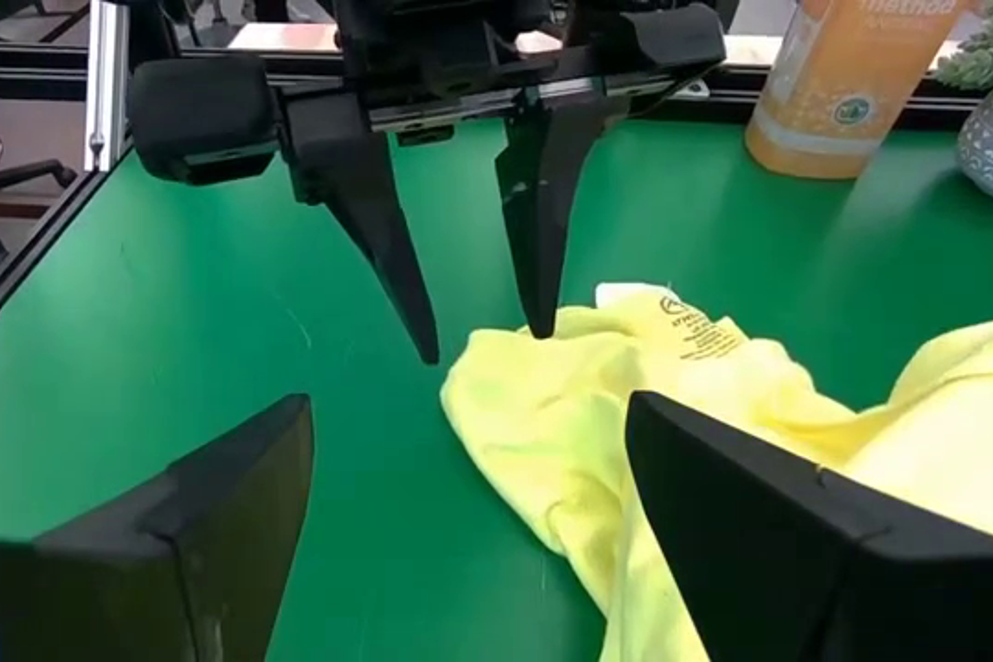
If the camera were rotated 180 degrees about its viewing axis, would the orange bottle at (861, 45) appear to the right of the gripper?
No
Does the orange bottle at (861, 45) come before or after the image centre in a right-to-left scan?
Before
